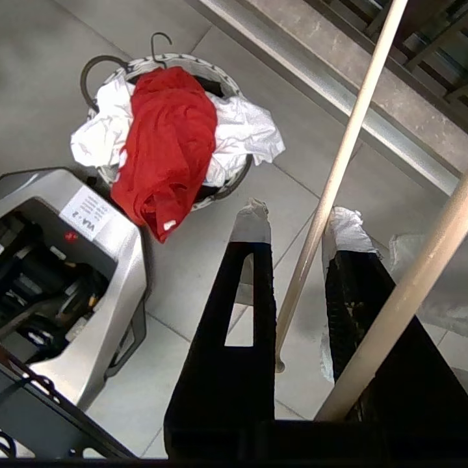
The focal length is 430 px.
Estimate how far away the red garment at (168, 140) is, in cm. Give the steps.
True size ≈ 38.2 cm
Edges: (150, 228), (184, 70)
Size in pixels = √((184 - 150)² + (228 - 70)²) = 162 px
Depth = focal length × true size / size in pixels = 430 × 38.2 / 162 = 101.4 cm
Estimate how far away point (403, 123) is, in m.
1.157
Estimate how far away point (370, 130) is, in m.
1.345
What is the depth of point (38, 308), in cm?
110.3
